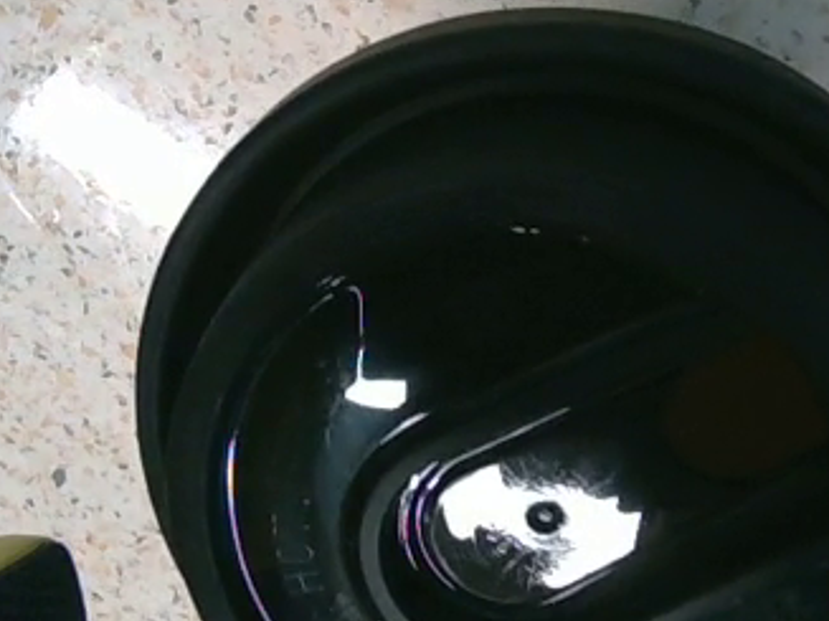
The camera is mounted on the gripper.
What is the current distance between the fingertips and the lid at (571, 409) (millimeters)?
20 millimeters
